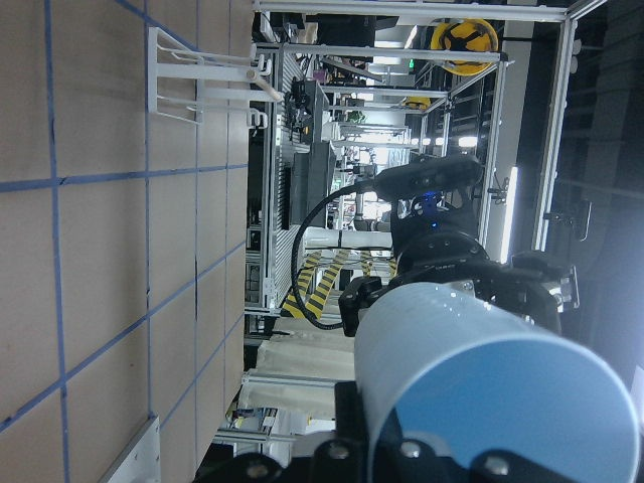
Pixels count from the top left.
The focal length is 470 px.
Given the point at (99,161) and the point at (34,201), return the one closer to the camera.
Answer: point at (34,201)
Which is further off, the point at (25,410) or the point at (555,465)?
Answer: point at (25,410)
Is the point at (224,119) at less than 53 cm from the camera?
Answer: no
